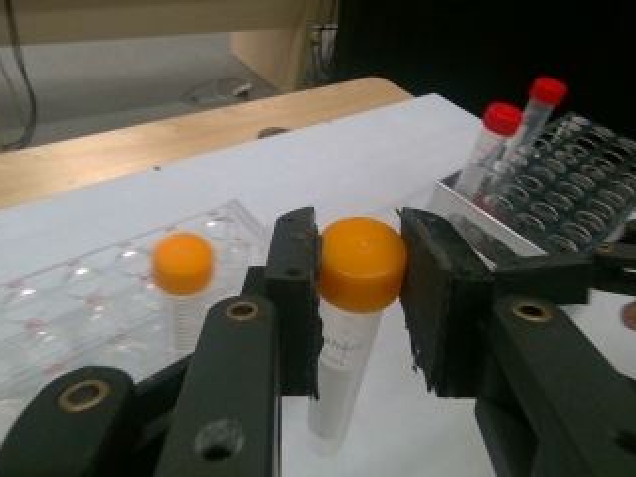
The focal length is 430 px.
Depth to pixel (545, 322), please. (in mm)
69 mm

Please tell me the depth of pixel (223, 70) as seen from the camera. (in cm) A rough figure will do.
213 cm

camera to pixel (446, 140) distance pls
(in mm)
502 mm

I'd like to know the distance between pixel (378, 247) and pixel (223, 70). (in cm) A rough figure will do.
224 cm

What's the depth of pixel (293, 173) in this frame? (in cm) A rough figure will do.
40 cm

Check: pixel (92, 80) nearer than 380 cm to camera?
yes

